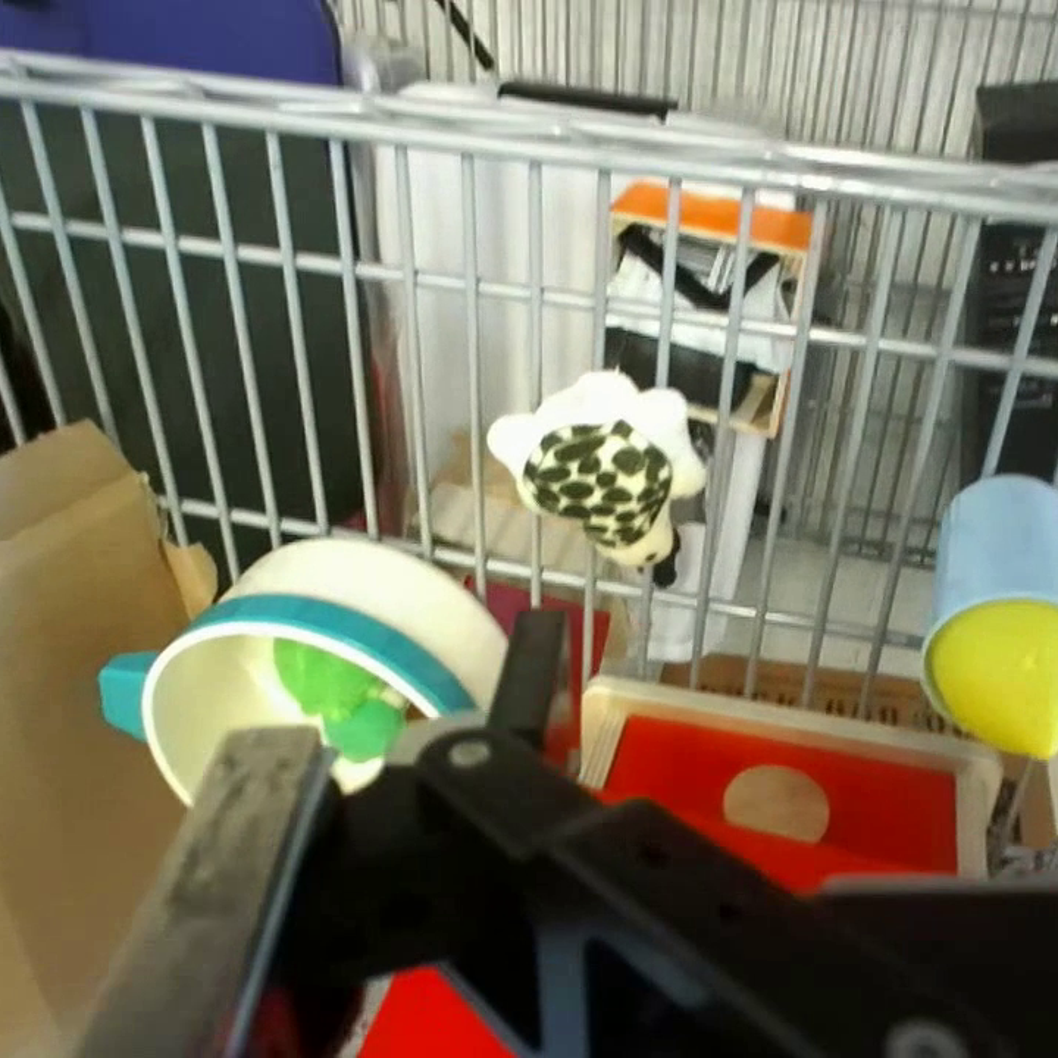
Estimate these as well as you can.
teleop here, will the spotted toy fit between the pads at 0.1 m open? (Y/N)
Answer: Y
Which is farther away in this picture, the spotted toy or the yellow-topped cup?
Answer: Seen from the camera, of the spotted toy and the yellow-topped cup the further one is the spotted toy.
